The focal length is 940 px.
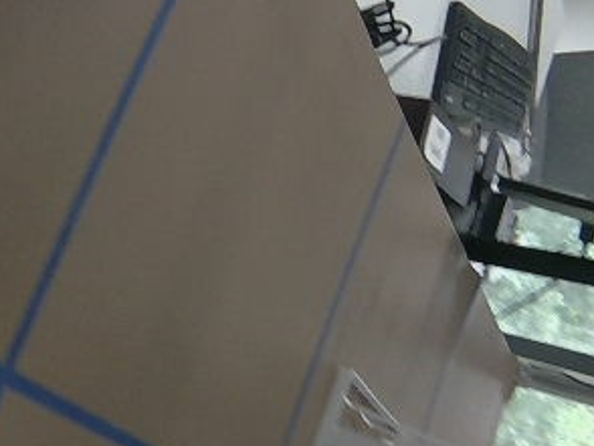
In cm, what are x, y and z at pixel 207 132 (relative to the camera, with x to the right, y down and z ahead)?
(-6.1, -6.2, 63.4)

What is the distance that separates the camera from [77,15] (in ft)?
1.622

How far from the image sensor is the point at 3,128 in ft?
1.515

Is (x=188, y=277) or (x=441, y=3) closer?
(x=188, y=277)

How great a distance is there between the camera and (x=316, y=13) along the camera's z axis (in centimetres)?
74.1

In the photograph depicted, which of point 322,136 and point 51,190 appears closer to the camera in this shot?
point 51,190

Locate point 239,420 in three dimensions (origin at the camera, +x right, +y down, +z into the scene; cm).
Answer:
(-4.7, 16.0, 76.1)

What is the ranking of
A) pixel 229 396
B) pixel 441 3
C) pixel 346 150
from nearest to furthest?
1. pixel 229 396
2. pixel 346 150
3. pixel 441 3

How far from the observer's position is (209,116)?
631mm

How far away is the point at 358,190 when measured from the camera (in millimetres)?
890

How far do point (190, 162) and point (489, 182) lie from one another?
0.921 meters

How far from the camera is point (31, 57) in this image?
1.540 ft

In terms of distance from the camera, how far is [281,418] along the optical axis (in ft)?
2.744

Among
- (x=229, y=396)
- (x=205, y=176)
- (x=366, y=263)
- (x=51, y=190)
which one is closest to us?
(x=51, y=190)

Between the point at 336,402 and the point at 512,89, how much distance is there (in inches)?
32.85

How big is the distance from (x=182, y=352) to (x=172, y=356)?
0.012 metres

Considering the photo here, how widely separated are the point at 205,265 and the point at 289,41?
7.18 inches

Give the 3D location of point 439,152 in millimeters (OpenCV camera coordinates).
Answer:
(173, -87, 1187)

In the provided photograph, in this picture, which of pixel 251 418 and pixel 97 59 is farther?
pixel 251 418

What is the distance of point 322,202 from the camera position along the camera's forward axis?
0.822 meters

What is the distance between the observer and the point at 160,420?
656 millimetres

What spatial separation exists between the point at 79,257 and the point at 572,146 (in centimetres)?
196.9

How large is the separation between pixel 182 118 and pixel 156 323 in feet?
0.458
